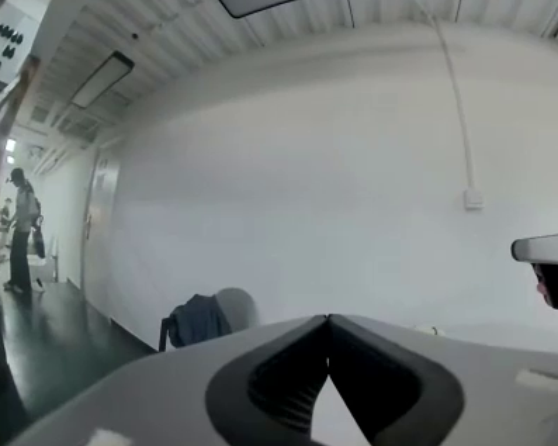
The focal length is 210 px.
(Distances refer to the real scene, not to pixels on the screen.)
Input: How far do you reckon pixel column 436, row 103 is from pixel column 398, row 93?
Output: 22.2 cm
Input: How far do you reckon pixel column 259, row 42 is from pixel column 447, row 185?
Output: 176.2 cm
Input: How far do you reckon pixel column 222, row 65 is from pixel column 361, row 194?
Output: 170.6 cm
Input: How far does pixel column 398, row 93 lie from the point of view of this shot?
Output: 93.5 cm
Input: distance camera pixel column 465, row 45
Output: 73.6 cm
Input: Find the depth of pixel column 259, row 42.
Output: 143.4 cm
